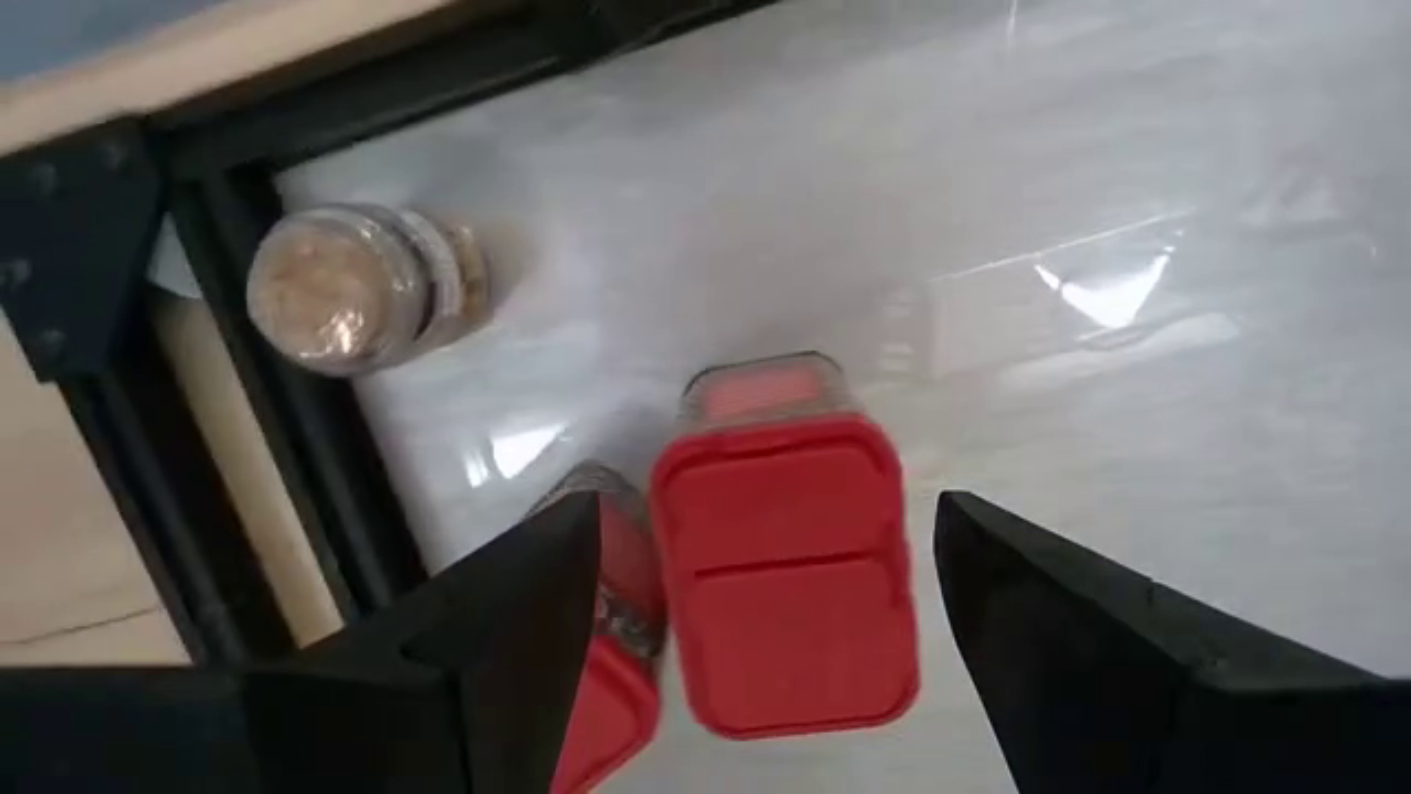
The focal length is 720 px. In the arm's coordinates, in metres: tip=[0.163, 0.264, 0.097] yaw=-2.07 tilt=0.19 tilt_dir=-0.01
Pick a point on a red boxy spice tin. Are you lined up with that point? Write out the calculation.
Red boxy spice tin: pixel (777, 477)
Spot straight below the gripper: (776, 480)
Gap right in the picture ≈ 0.000 m
Gap up in the picture ≈ 0.000 m
Picture right, in the arm's axes = (cos(yaw), sin(yaw)) = (cos(-2.07), sin(-2.07)) = (-0.479, -0.878)
Picture up, in the arm's axes = (-sin(yaw), cos(yaw)) = (0.878, -0.479)
Move = gap right × picture right + gap up × picture up = 0.000 × (-0.479, -0.878) + 0.000 × (0.878, -0.479) = (0.000, 0.000) m
New position = tip + move = (0.163, 0.264) + (0.000, 0.000) = (0.163, 0.264) m
Distance to move = √(0.000² + 0.000²) = 0.000 m
Lined up (within 0.02 m)? 0.000 < 0.02, so yes
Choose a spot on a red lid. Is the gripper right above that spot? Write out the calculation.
Red lid: pixel (614, 704)
Spot straight below the gripper: (776, 480)
Gap right in the picture ≈ -0.032 m
Gap up in the picture ≈ -0.047 m
Picture right, in the arm's axes = (cos(yaw), sin(yaw)) = (cos(-2.07), sin(-2.07)) = (-0.479, -0.878)
Picture up, in the arm's axes = (-sin(yaw), cos(yaw)) = (0.878, -0.479)
Move = gap right × picture right + gap up × picture up = -0.032 × (-0.479, -0.878) + (-0.047) × (0.878, -0.479) = (-0.026, 0.051) m
New position = tip + move = (0.163, 0.264) + (-0.026, 0.051) = (0.137, 0.315) m
Distance to move = √((-0.026)² + 0.051²) = 0.057 m
Lined up (within 0.02 m)? 0.057 ≥ 0.02, so no
